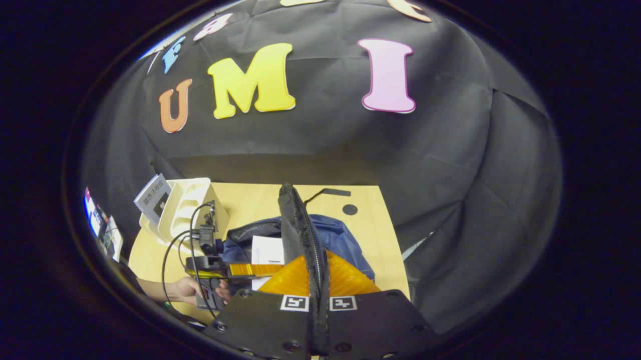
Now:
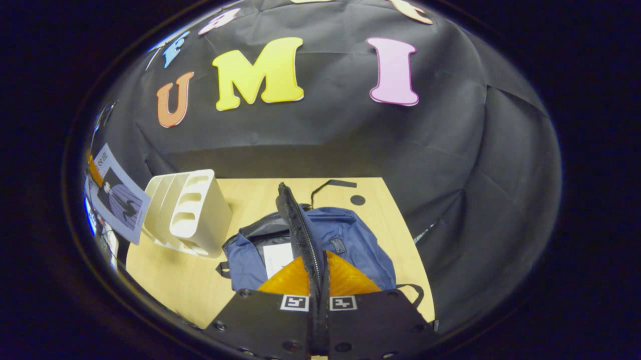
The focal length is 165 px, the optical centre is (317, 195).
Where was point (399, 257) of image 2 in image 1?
[383, 269]
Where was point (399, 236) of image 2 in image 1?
[387, 248]
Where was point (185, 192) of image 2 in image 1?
[184, 199]
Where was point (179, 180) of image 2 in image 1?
[180, 185]
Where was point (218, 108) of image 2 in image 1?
[216, 116]
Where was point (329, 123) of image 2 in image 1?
[321, 132]
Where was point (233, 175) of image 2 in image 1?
[232, 180]
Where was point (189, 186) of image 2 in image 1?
[188, 192]
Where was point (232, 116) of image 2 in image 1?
[229, 123]
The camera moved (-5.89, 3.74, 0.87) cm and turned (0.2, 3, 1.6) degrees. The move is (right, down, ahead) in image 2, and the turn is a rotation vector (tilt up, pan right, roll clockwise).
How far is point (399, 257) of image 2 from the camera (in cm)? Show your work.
Same point in image 1: (383, 269)
Lens distortion: too large to triangulate
Depth by eye ≈ 38.7 cm
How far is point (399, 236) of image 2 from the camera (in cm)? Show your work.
Same point in image 1: (387, 248)
Lens distortion: too large to triangulate
Depth by eye ≈ 44.5 cm
